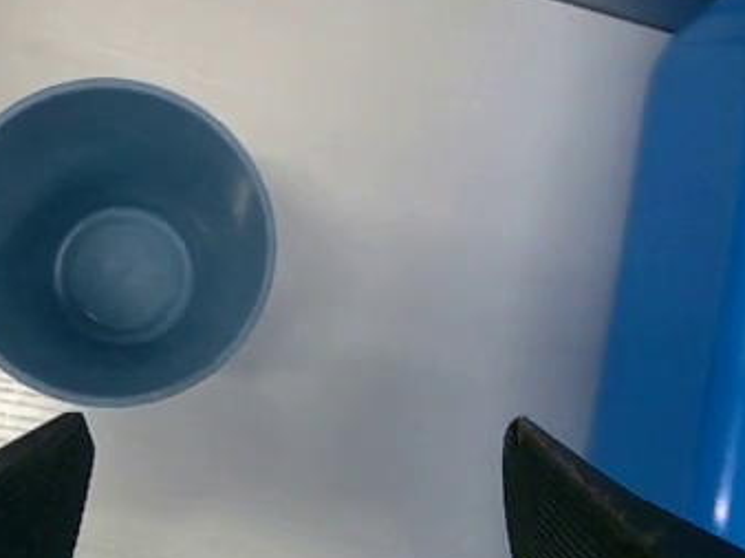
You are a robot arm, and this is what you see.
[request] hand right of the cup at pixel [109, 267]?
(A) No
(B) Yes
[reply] B
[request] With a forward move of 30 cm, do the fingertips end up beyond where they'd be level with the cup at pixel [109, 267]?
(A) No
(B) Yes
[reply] B
